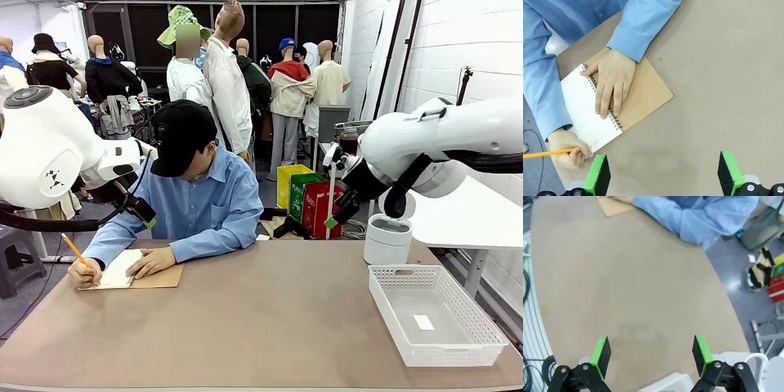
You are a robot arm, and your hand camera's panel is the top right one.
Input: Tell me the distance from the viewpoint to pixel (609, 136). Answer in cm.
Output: Estimated at 45.4 cm.
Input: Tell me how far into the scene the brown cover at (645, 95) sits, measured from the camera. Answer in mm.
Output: Around 456 mm.
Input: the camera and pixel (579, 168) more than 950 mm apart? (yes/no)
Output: no
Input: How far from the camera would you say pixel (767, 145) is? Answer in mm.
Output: It's 382 mm away.
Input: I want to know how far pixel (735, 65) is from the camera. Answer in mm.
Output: About 427 mm from the camera.
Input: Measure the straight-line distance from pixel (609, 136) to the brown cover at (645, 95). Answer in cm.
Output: Somewhere around 12.4 cm.
